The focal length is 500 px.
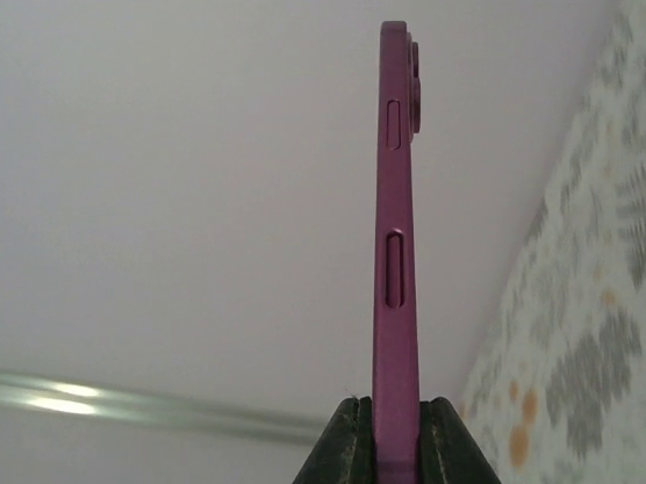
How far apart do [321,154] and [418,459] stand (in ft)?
1.482

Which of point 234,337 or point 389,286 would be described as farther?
point 234,337

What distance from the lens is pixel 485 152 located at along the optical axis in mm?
502

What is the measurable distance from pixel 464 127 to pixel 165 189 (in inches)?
12.22

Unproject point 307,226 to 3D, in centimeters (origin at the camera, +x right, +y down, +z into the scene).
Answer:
(-1.5, -1.6, 54.7)

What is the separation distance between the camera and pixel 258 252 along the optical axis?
564 mm

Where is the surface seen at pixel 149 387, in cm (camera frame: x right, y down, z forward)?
(-21.3, 18.1, 65.5)

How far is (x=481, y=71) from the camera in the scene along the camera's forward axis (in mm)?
468

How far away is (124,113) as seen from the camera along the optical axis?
1.652 ft

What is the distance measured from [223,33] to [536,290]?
1.260 feet

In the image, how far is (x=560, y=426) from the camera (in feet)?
1.275

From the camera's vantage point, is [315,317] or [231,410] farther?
[231,410]

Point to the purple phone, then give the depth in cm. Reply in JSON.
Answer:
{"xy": [395, 255], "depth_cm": 10.0}

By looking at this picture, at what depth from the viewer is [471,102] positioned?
1.579 feet

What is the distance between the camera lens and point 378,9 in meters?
0.451

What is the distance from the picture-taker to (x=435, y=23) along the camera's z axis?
1.485ft

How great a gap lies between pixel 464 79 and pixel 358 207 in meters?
0.167

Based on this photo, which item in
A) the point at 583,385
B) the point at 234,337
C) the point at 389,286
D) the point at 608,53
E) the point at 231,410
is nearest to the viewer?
the point at 389,286
